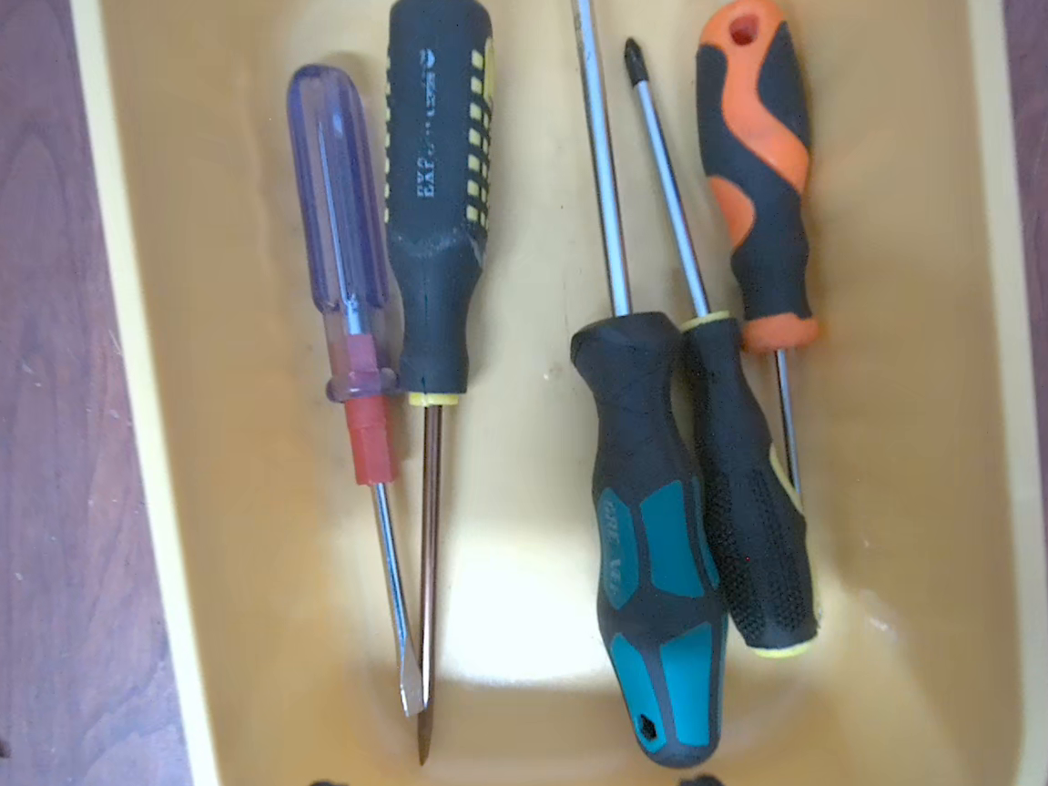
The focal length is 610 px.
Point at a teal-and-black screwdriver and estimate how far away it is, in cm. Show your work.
Location: (658, 602)
Edges: (572, 358), (680, 340)
Size in the image = sqrt((680 - 572)^2 + (358 - 340)^2) = 109 px
Physical size ≈ 2.7 cm
Depth = focal length * physical size / size in the image = 610 * 2.7 / 109 = 15.1 cm
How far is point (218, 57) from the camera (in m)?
0.143
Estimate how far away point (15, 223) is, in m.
0.179
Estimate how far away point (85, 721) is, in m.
0.189
